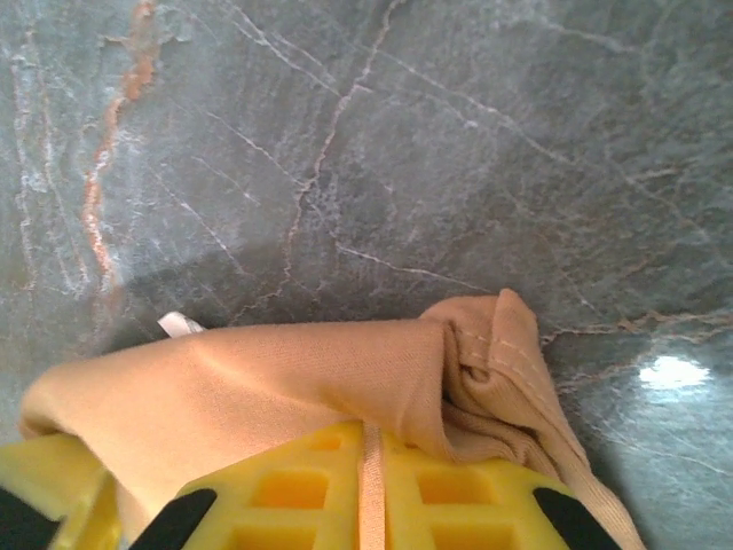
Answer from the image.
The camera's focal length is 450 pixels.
Prompt: Do you think the orange t-shirt at (288, 379) or the spot at (402, 32) is closer to the camera? Answer in a sentence.
Response: The spot at (402, 32) is nearer.

Prompt: Guess how far the small white label at (178, 327) is from the lens. Tell me briefly.
Response: 4.9 inches.

Prompt: How far off is the spot at (210, 272) from whoever took this picture? Answer in a sentence.
Response: It's 4.4 inches away.

